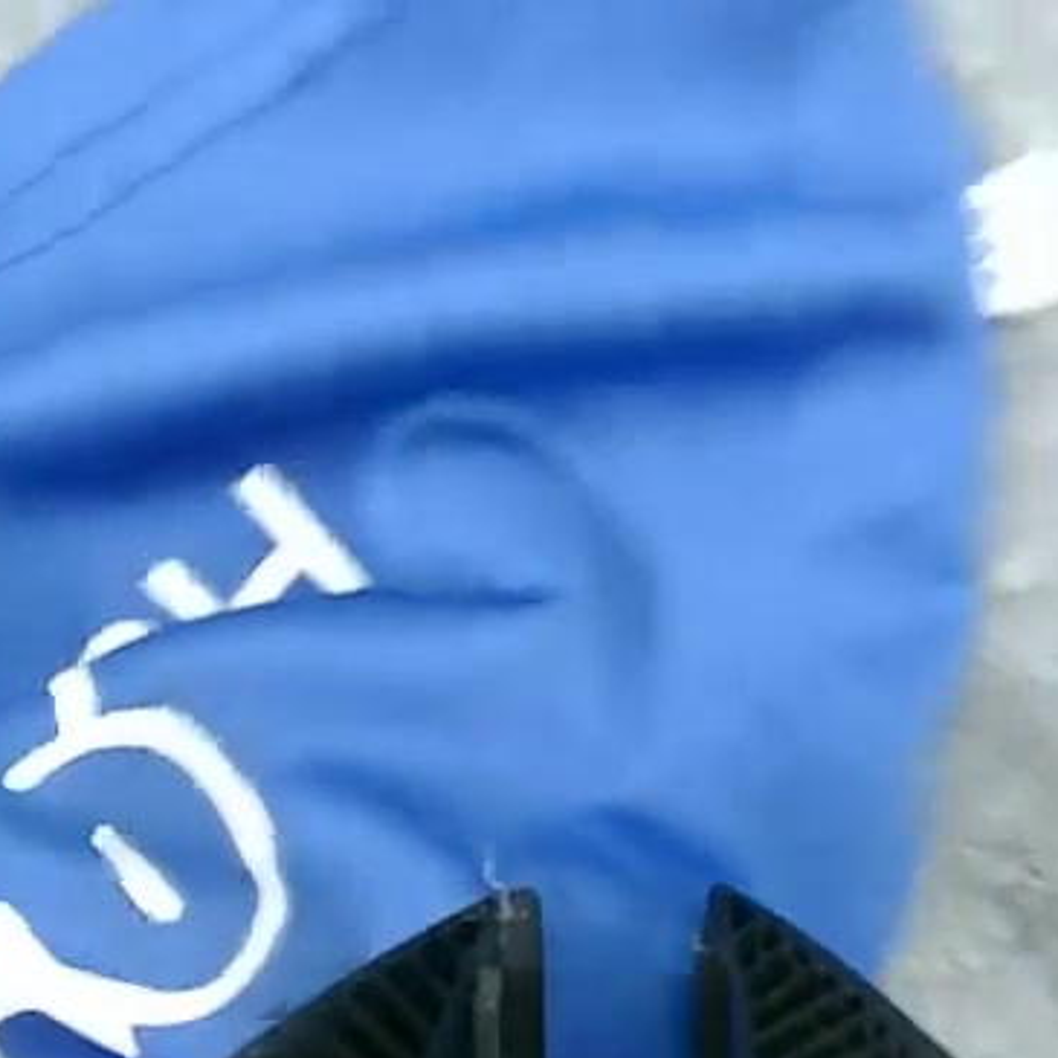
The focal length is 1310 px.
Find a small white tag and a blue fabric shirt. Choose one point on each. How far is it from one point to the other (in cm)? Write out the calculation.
Small white tag: pixel (1039, 215), depth ≈ 13.8 cm
Blue fabric shirt: pixel (363, 462), depth ≈ 13.1 cm
Offset in the image plane ≈ 7.4 cm
Depth offset = 13.8 - 13.1 = 0.7 cm
Total distance = sqrt(offset in the image plane^2 + depth offset^2) = sqrt(7.4^2 + 0.7^2) = 7.4 cm
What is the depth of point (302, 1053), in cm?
10.3
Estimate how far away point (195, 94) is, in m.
0.127
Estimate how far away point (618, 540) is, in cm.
13.5
